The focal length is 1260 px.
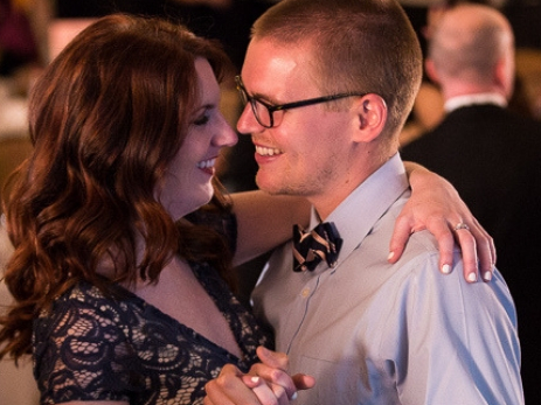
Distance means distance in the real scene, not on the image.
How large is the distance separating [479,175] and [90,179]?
1060 mm

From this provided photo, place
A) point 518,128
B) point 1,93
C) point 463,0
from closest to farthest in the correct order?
point 518,128 < point 463,0 < point 1,93

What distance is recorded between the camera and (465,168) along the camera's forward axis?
250 centimetres

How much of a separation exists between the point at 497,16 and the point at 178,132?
1.23m

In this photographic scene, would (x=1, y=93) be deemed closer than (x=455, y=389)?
No

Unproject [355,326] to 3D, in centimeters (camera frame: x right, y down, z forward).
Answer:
(11, 16, 162)

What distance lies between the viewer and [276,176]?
1.67 m

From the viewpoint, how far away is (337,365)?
164 centimetres

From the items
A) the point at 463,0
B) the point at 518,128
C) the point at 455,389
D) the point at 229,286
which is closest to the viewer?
the point at 455,389

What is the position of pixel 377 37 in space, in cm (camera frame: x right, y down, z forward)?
(14, -22, 167)

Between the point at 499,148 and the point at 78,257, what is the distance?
1.13 metres

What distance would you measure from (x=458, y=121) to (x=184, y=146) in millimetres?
1007

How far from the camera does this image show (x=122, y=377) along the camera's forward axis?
63.3 inches

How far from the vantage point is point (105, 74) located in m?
1.62

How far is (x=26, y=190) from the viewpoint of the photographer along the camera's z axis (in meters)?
1.67

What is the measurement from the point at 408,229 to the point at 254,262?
0.63m

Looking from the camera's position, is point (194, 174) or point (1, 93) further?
point (1, 93)

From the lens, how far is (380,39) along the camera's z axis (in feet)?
5.49

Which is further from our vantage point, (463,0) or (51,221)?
(463,0)

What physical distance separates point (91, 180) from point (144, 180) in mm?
70

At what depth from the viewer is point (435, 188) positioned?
1.72 m

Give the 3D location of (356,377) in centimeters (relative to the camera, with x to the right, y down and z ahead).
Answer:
(11, 23, 162)

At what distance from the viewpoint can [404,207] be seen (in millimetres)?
1656
